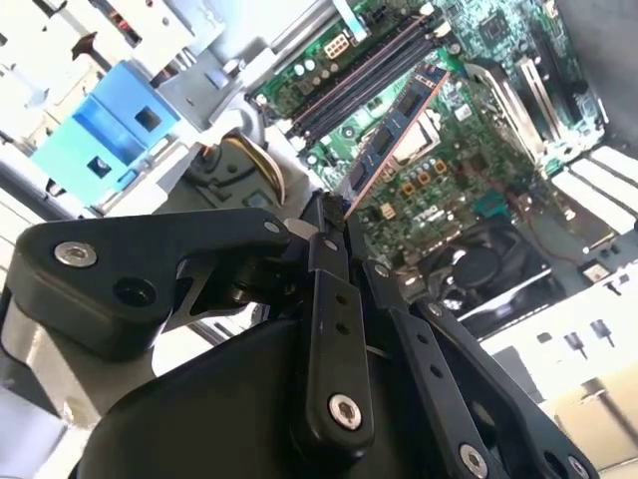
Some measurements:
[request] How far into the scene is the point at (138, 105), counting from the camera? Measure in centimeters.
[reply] about 21 centimeters
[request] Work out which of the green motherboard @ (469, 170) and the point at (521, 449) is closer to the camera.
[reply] the point at (521, 449)
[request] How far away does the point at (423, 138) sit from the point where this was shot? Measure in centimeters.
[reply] about 37 centimeters
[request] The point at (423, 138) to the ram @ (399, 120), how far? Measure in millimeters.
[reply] about 243 millimeters
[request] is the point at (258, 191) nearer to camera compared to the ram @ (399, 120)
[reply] nope
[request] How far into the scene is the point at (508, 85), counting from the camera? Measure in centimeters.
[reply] about 29 centimeters
